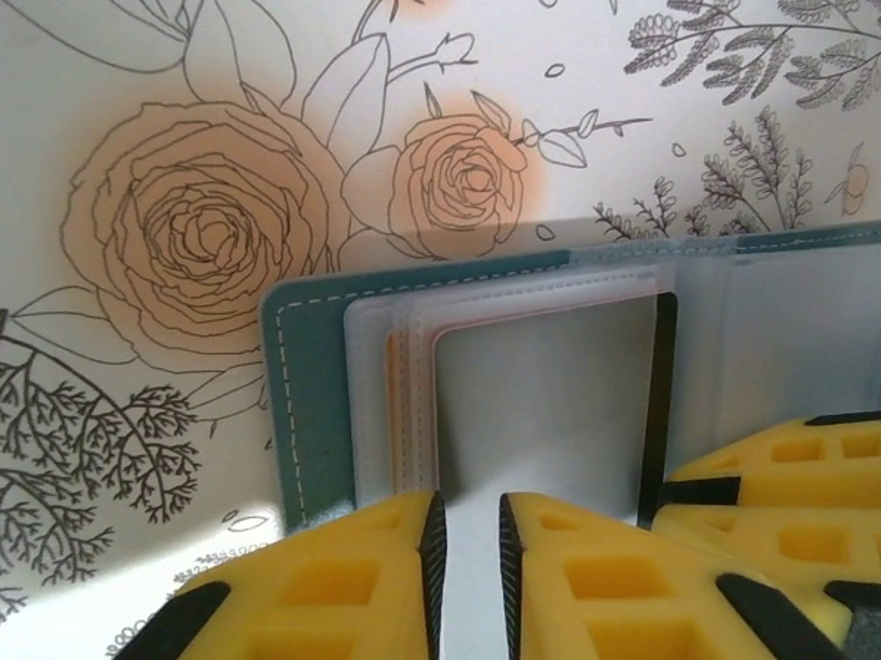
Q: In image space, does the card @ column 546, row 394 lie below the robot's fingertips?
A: no
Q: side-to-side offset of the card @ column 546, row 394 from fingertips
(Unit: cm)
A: 1.4 right
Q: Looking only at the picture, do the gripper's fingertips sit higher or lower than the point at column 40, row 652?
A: higher
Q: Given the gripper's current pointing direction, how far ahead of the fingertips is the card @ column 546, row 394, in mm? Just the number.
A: 20
